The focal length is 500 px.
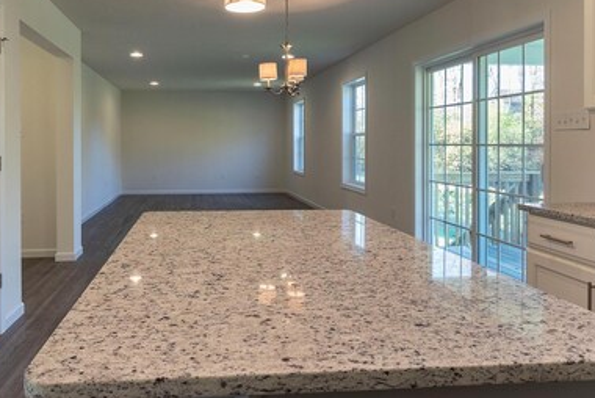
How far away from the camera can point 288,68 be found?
14.7 feet

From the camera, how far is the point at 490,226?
4196 mm

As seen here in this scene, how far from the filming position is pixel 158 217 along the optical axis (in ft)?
7.14

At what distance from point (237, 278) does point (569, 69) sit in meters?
2.83

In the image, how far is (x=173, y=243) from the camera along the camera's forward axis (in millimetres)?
1604

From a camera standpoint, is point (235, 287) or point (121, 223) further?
point (121, 223)

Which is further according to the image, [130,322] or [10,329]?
[10,329]

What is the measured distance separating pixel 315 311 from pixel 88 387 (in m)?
0.43

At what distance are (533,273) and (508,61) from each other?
1888 millimetres

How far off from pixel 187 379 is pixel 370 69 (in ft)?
19.8

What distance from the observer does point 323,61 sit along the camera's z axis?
7593 mm

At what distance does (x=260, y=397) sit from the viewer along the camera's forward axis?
2.42ft

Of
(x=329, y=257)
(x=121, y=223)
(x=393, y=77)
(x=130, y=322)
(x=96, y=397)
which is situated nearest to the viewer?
(x=96, y=397)

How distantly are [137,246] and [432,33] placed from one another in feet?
13.1

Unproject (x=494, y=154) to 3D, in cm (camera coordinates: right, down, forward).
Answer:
(154, -36, 413)

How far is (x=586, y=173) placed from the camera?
3113mm

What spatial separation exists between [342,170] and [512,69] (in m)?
3.98

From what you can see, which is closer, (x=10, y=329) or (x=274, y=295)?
(x=274, y=295)

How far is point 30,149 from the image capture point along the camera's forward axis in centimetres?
508

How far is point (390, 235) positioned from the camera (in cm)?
177

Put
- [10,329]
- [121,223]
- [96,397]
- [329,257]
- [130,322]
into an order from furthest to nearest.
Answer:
[121,223] > [10,329] > [329,257] > [130,322] > [96,397]

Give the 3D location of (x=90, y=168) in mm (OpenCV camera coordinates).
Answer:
(-3325, -489, 7783)

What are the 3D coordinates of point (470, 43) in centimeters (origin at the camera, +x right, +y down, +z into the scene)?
(138, -126, 412)
